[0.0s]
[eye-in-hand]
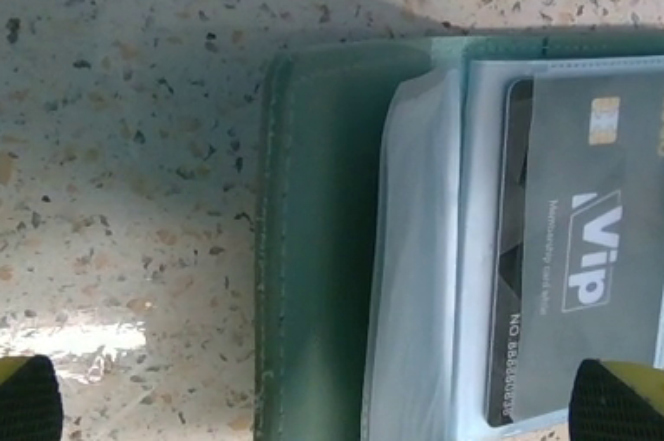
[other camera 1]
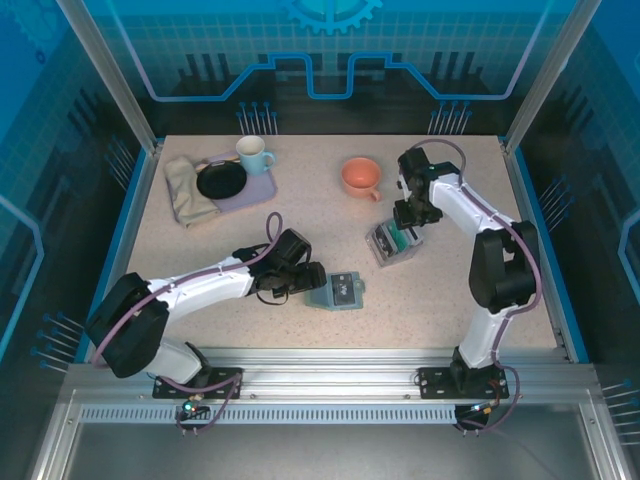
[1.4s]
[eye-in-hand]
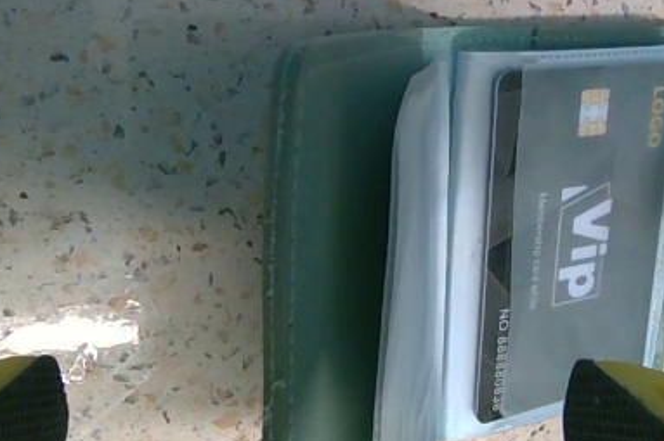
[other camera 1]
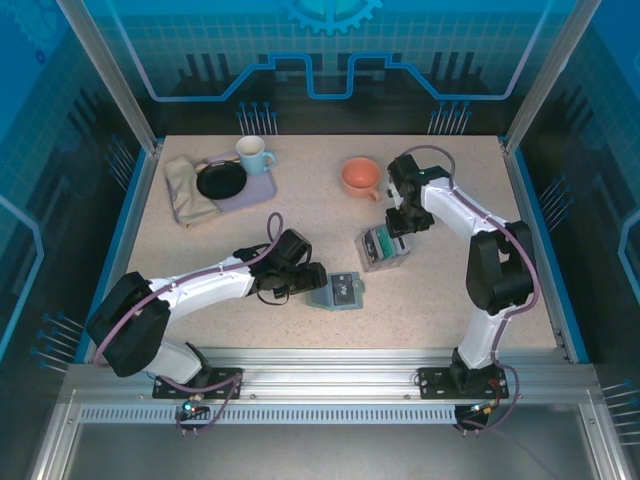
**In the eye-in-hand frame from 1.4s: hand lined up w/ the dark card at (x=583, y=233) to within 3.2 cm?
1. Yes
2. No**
2. No

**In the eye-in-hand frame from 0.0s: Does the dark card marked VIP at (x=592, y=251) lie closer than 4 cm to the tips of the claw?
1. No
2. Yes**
1. No

